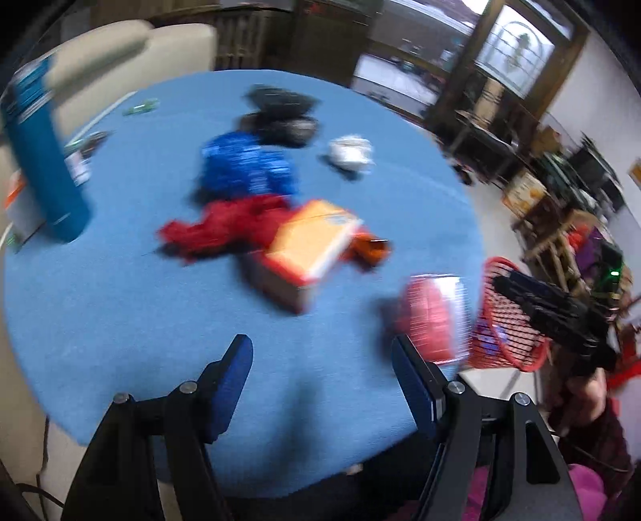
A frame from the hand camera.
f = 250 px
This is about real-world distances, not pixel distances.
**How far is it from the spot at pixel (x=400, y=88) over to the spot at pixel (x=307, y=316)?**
327.0 centimeters

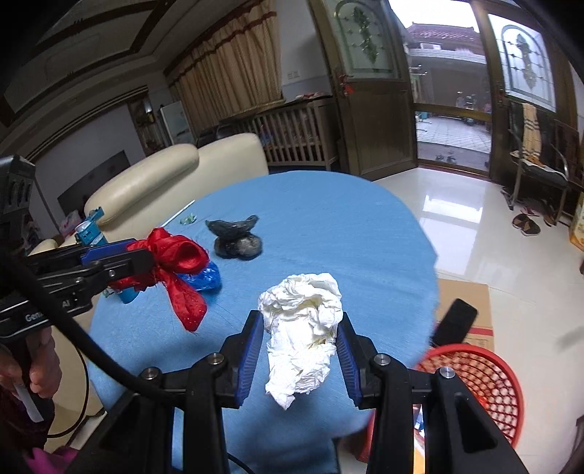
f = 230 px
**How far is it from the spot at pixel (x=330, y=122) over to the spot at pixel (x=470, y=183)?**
162.3 centimeters

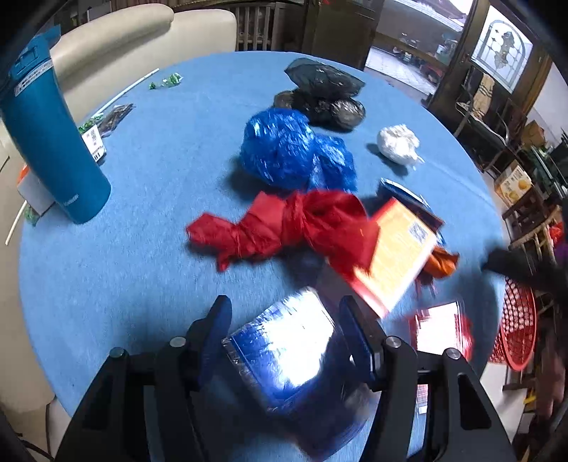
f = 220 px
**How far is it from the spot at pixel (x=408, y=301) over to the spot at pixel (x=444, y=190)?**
18.9 centimeters

